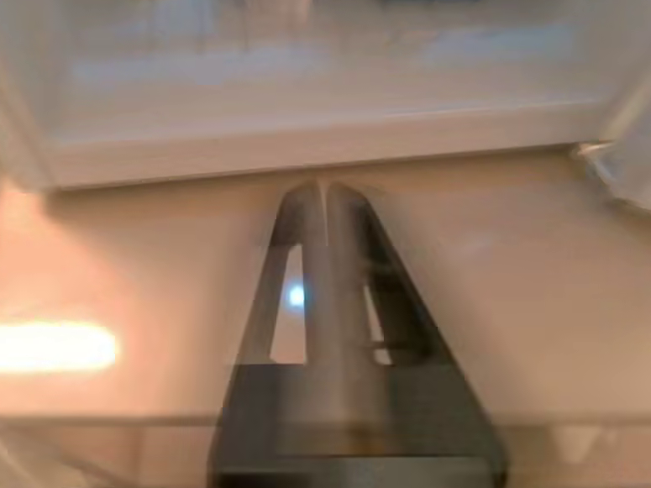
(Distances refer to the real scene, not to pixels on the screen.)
The segment joining the point at (594, 247) and the point at (620, 144) has a length of six centimetres.
The 3D distance between the point at (384, 99) and the point at (238, 180) comes to ten centimetres.
Looking through the camera, the point at (384, 99) is about thirty-two centimetres away.
The point at (118, 106) lies at roughly thirty-one centimetres from the camera.
